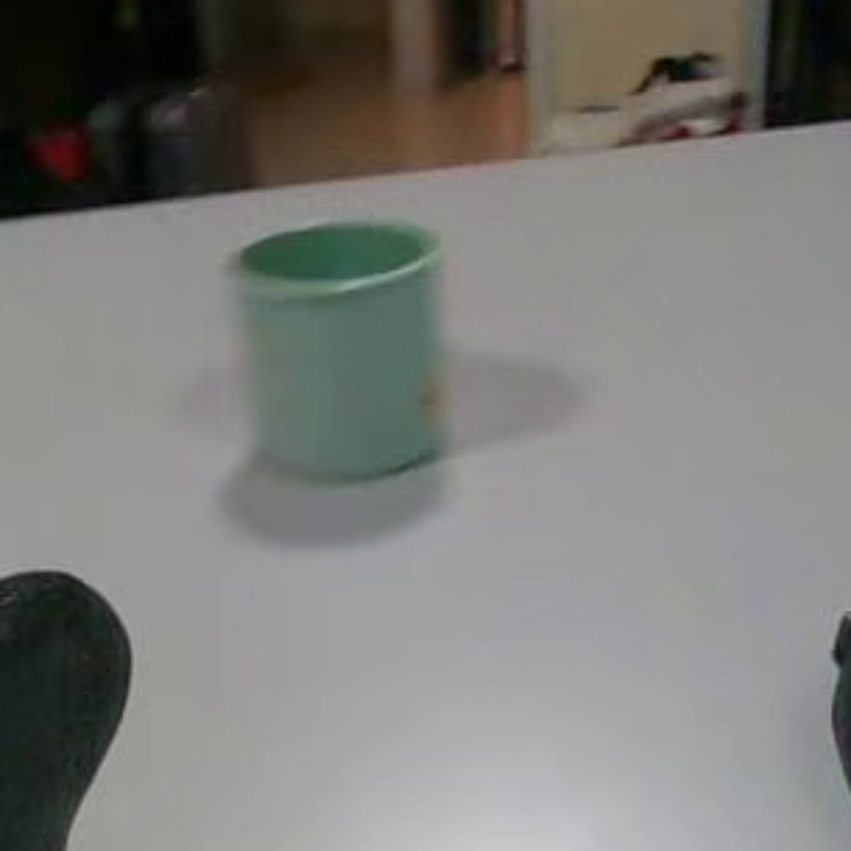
Checking: how far is the green cup located at <344, 344> from my camera right now? (Unit: inches) Roughly is fine.
Estimated at 14 inches.
Does the green cup located at <344, 344> have a width larger than 2 inches? (yes/no)
Yes
